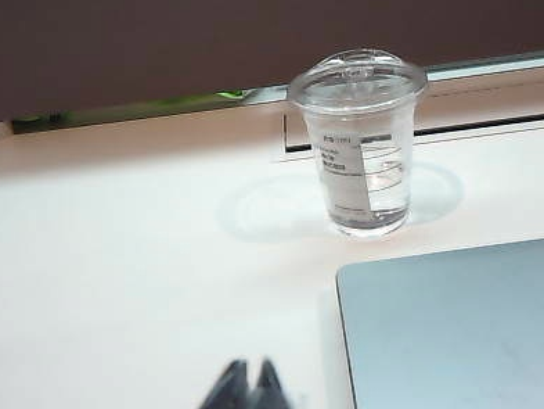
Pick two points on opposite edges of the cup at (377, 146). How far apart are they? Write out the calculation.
Physical span ≈ 12.7 cm
Endpoints: (345, 52), (404, 222)
Span in the image = √((404 - 345)² + (222 - 52)²) = 180 px
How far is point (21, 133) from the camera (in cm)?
69.9
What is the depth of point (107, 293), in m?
0.413
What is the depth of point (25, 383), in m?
0.347
